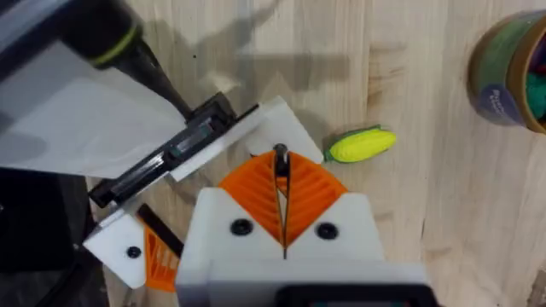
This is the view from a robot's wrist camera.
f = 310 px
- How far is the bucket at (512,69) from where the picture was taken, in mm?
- approximately 312 millimetres
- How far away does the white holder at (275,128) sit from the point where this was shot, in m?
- approximately 0.208 metres
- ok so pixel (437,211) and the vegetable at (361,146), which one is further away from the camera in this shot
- pixel (437,211)
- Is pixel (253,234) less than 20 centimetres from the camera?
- yep
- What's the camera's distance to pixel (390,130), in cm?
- approximately 40.6 centimetres
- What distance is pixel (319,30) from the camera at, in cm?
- approximately 37.0 centimetres
